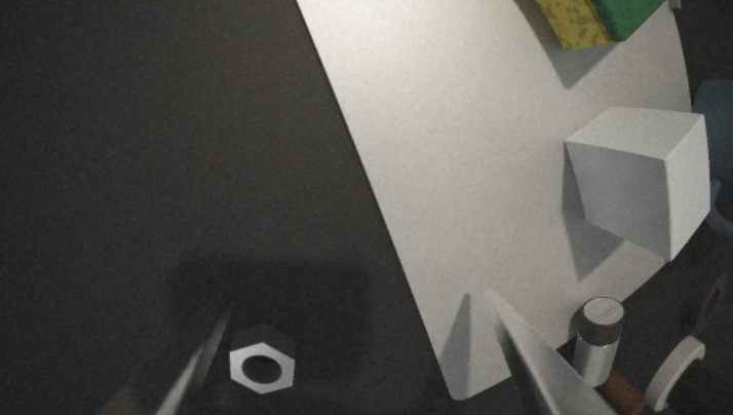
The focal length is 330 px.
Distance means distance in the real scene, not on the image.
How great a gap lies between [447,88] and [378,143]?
32 mm

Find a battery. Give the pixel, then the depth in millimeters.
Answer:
[598, 339], 135 millimeters

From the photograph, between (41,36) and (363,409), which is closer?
(41,36)

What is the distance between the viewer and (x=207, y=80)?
99 mm

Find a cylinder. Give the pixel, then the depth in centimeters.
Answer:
[622, 395], 16.2 centimeters

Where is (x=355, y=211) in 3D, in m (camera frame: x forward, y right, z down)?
(0.120, -0.004, 0.001)

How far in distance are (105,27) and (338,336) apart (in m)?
0.158

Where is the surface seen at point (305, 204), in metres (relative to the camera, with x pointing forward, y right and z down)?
(0.117, -0.022, -0.001)

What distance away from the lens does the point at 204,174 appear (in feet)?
0.353

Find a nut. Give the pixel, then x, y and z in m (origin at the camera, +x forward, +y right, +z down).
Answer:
(260, 371), at (0.126, -0.045, 0.071)

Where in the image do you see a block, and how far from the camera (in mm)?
[644, 175], 86 mm

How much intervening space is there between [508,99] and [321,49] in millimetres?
71

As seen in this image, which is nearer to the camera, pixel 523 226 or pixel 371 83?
pixel 371 83

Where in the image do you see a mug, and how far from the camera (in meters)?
(727, 156), 0.112 meters

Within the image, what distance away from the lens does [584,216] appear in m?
0.137

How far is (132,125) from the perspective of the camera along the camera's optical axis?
0.321 ft

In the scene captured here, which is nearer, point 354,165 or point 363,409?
point 354,165

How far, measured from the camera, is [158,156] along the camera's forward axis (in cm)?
10.3

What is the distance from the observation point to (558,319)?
0.500 feet

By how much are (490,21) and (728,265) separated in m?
0.395

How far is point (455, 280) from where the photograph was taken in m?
0.132

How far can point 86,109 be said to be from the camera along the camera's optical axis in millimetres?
92
